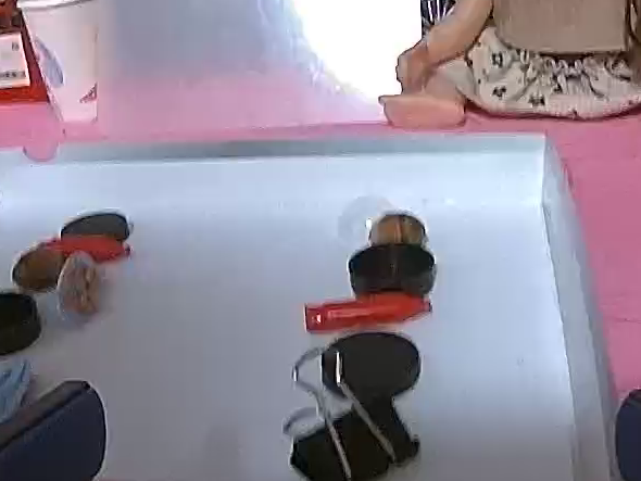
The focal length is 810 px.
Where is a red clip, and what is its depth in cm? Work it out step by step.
Position in the image: (367, 311)
Edges: (304, 319), (429, 305)
Size in the image = sqrt((429 - 304)^2 + (319 - 305)^2) = 126 px
Real size: about 4.7 cm
Depth = focal length * real size / size in the image = 810 * 4.7 / 126 = 30.2 cm
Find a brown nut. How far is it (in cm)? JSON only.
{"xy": [394, 229], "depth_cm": 34.2}
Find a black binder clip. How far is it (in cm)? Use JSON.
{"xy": [353, 446], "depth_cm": 22.9}
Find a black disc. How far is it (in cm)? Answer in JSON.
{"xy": [373, 365], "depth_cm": 27.2}
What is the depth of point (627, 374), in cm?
27.1
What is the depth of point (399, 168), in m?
0.389
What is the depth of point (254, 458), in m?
0.242
